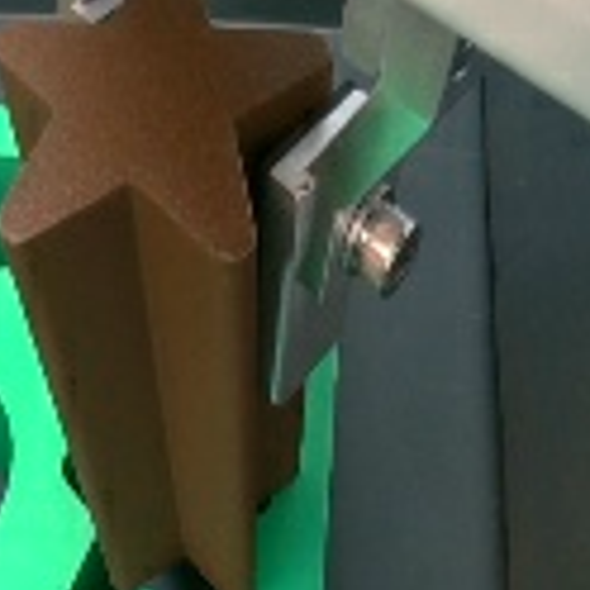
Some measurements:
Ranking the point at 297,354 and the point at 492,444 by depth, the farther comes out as the point at 492,444.
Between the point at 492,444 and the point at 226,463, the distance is 149 mm.
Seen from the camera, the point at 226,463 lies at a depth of 135 mm.
